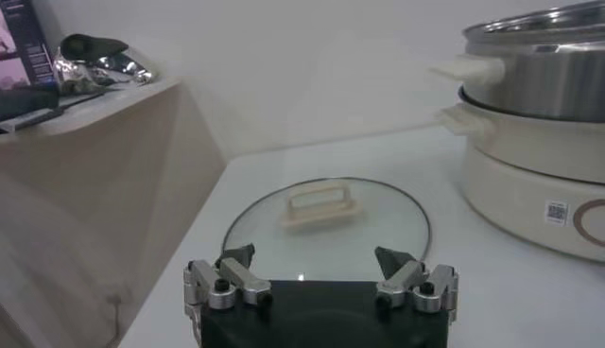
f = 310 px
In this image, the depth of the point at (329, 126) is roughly 718 mm.
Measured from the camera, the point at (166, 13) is 621 mm away.
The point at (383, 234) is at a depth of 405 mm.
